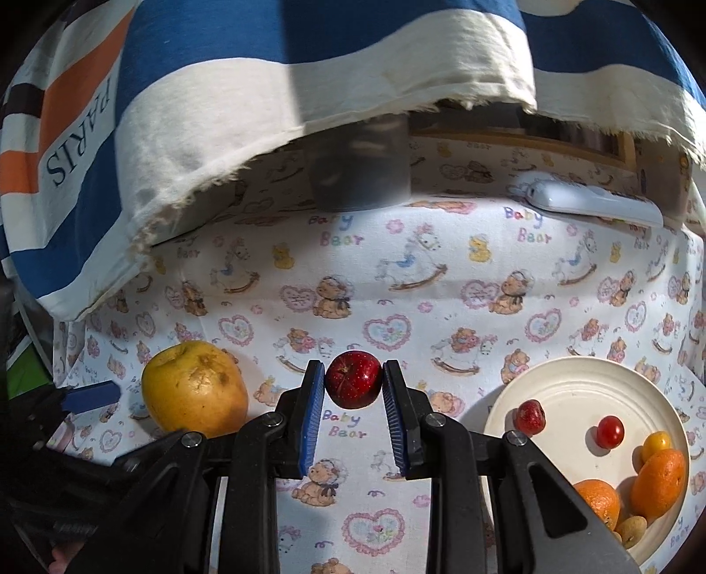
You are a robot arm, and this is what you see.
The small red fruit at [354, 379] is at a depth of 0.111 meters.
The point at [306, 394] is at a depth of 0.093 meters.
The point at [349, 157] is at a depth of 0.162 meters.
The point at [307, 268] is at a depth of 0.183 meters.
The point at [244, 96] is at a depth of 0.076 meters.
